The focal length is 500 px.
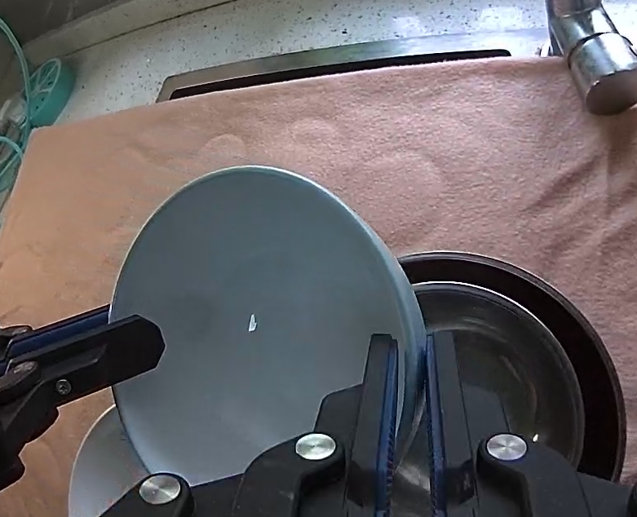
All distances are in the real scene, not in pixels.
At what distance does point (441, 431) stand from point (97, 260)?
38.1 centimetres

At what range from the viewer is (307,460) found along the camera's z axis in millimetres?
80

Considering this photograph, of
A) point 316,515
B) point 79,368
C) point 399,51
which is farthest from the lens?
point 399,51

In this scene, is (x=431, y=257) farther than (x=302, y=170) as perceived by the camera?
No

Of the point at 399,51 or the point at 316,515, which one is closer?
the point at 316,515

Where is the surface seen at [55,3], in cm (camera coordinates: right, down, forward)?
(-37.9, -33.1, 56.1)

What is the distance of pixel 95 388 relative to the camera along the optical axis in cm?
14.4

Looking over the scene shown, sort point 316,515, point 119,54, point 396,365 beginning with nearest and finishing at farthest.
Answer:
point 316,515, point 396,365, point 119,54

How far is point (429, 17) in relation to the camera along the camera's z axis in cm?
37.3

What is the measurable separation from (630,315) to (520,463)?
187 millimetres

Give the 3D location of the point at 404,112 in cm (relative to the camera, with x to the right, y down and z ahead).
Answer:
(5.4, -9.4, 31.2)

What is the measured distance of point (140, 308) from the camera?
167 mm

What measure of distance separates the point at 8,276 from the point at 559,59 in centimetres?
54.9

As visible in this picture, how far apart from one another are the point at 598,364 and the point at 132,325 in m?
0.159

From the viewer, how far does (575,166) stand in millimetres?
247

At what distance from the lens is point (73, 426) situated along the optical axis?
0.367 m

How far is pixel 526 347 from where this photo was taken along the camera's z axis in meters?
0.174

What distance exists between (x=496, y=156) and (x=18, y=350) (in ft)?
0.845

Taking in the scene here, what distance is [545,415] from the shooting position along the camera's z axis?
0.547ft

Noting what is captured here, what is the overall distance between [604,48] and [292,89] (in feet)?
0.730

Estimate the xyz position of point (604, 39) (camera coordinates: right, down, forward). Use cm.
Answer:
(15.1, -11.8, 22.0)

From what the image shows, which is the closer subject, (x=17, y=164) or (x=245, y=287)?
(x=245, y=287)

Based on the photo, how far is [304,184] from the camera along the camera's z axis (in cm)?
13.8
